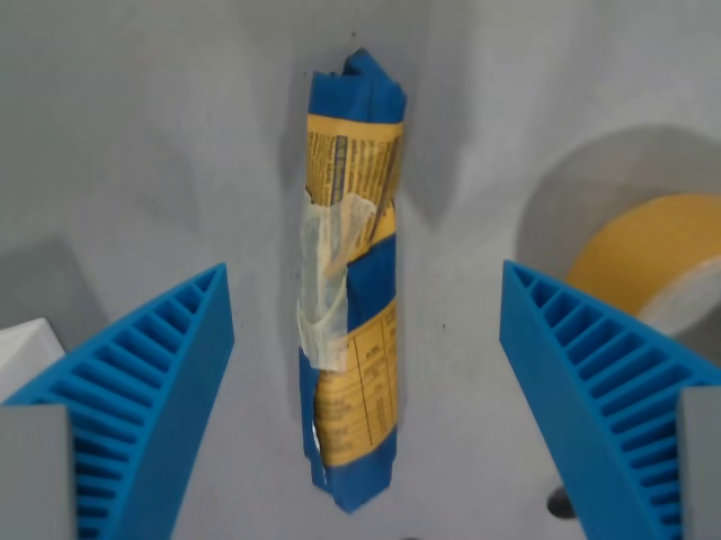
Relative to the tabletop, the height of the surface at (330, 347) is 0.037 m.
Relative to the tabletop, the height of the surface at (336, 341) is 0.036 m.
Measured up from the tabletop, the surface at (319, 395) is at 0.035 m.
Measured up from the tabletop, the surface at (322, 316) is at 0.037 m.
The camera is 0.228 m above the tabletop.
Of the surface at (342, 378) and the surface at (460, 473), the surface at (342, 378) is higher.
